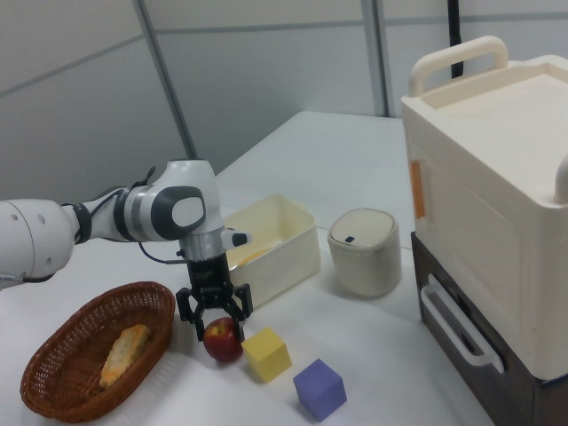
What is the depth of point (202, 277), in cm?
97.2
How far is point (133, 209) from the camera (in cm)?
87.4
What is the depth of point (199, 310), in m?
1.013
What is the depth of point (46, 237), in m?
0.678
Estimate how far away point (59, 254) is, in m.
0.697
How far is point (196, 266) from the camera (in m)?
0.969
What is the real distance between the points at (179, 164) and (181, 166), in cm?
0.5
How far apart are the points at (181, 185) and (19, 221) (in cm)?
29.3
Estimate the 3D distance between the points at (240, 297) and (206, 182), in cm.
22.2
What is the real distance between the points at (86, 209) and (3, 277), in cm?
24.2
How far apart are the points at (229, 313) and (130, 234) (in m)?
0.239
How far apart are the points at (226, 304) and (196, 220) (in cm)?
18.8
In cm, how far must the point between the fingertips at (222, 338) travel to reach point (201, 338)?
4.1
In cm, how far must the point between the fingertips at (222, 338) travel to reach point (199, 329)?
4.8
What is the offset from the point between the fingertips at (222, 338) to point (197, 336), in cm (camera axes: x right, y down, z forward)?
-4.9, -0.2, 0.4
